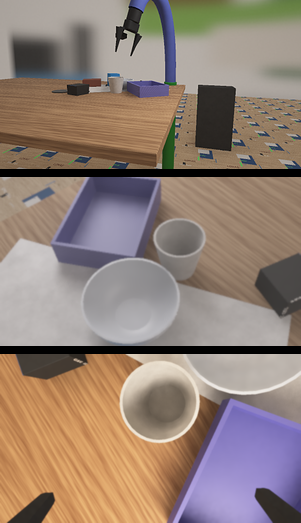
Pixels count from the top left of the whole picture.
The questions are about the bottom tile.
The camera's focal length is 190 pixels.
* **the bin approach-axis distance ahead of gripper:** 0.160 m
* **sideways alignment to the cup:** 0.011 m to the right
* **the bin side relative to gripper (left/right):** right
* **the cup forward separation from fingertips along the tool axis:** 0.199 m
